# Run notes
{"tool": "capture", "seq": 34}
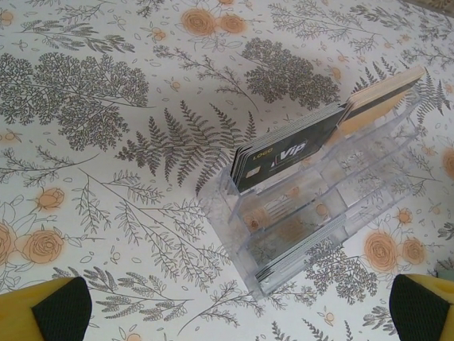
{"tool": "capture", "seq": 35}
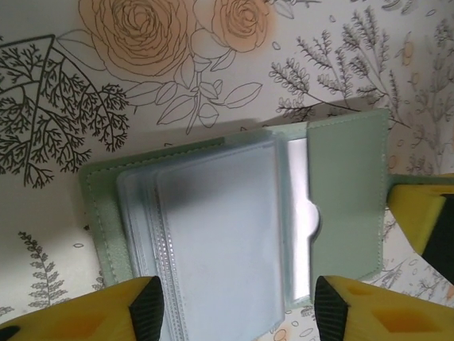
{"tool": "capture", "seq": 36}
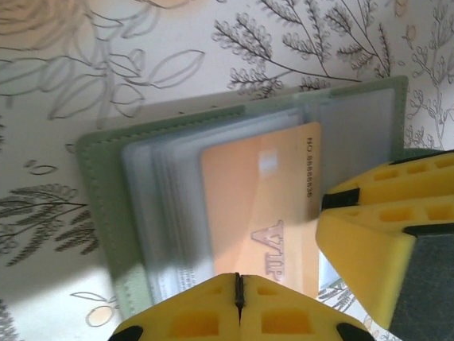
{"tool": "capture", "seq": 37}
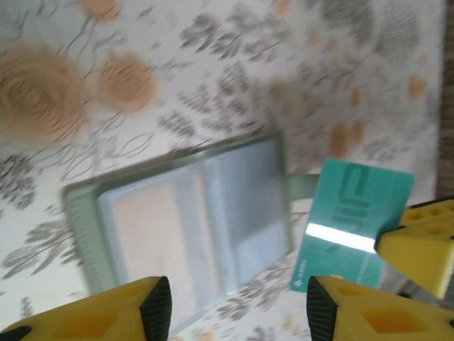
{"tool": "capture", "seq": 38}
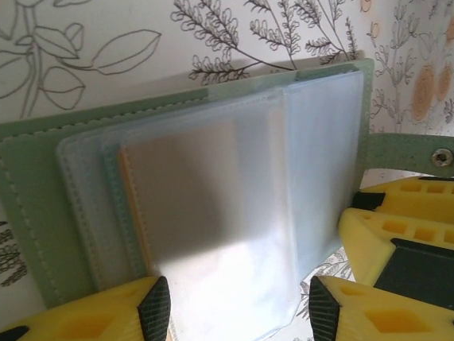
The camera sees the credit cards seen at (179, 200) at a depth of 3.8 inches.
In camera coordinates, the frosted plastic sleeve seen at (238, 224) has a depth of 4.5 inches.
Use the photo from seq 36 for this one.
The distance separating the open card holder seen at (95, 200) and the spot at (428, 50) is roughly 7.3 inches.
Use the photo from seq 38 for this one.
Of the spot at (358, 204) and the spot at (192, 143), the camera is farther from the spot at (358, 204).
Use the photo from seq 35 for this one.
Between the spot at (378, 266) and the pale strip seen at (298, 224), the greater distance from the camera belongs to the spot at (378, 266).
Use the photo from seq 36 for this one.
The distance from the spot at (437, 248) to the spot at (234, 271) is 2.7 inches.
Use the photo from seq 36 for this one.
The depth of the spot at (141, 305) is 4.4 inches.
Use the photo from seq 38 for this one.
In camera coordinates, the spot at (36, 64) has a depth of 2.7 inches.
